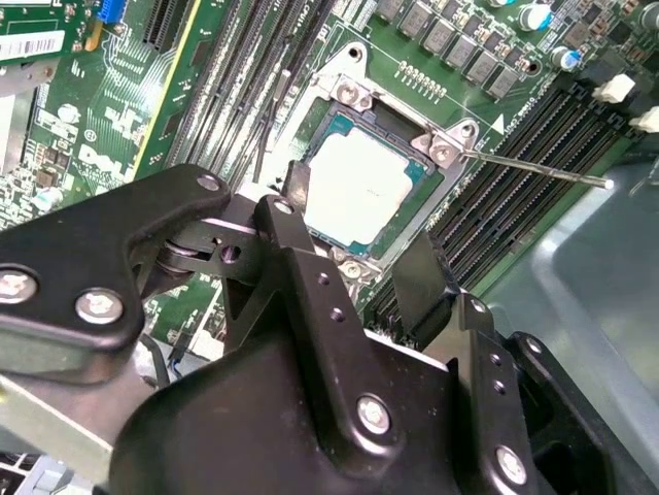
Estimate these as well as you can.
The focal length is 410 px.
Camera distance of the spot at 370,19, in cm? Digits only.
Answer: 15.3
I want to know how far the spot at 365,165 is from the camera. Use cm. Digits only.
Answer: 17.3
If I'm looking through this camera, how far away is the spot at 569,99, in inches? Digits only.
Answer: 6.4
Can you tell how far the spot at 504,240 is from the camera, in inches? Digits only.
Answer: 7.7
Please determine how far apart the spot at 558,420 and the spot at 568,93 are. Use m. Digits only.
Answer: 0.122
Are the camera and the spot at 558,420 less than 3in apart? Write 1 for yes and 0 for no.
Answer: 0
